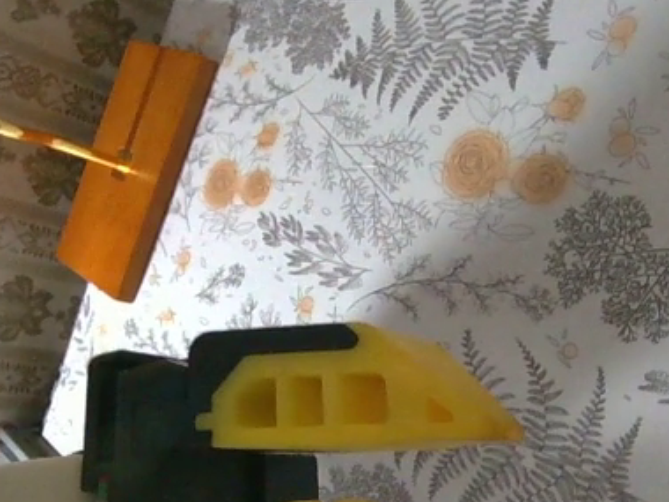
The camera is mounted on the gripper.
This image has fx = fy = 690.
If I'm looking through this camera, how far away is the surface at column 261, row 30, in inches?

21.0in.

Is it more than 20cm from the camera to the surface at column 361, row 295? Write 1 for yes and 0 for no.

1

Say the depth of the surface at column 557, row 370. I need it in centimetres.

33.4cm.

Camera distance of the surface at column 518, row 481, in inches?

13.2in.

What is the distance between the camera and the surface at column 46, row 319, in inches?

27.3in.

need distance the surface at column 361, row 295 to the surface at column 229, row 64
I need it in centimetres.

24.2cm.

